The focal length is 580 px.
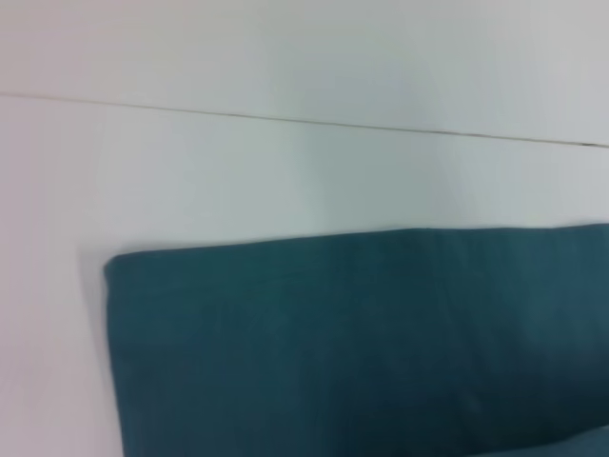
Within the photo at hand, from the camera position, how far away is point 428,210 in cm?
36.0

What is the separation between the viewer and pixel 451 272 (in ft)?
1.122

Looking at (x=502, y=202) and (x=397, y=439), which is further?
(x=502, y=202)

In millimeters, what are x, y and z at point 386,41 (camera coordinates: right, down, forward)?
(64, -138, 421)

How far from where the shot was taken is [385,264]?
0.327 metres

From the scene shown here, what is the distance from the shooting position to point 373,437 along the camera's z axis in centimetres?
27.5

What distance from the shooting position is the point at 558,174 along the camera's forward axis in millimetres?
422

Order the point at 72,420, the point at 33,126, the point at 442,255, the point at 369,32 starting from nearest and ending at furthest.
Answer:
1. the point at 72,420
2. the point at 33,126
3. the point at 442,255
4. the point at 369,32

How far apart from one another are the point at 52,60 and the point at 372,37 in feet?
0.712

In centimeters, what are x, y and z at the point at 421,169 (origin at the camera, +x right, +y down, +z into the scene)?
(7.9, -4.0, 37.4)

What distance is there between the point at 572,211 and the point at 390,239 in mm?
157

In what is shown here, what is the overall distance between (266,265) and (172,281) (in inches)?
1.95

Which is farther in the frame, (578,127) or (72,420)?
(578,127)

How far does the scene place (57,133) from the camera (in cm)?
29.3

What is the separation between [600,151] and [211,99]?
308 millimetres

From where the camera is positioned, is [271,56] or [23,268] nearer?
[23,268]

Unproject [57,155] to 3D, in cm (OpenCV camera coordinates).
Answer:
(-11.8, -3.8, 28.8)

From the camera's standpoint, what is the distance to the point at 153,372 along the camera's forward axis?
0.253m

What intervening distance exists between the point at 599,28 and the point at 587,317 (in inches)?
12.44

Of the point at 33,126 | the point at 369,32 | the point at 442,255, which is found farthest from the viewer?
the point at 369,32

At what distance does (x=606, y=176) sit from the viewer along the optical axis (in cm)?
44.3

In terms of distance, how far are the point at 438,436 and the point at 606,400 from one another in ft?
0.402

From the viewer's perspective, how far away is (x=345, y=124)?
14.54 inches
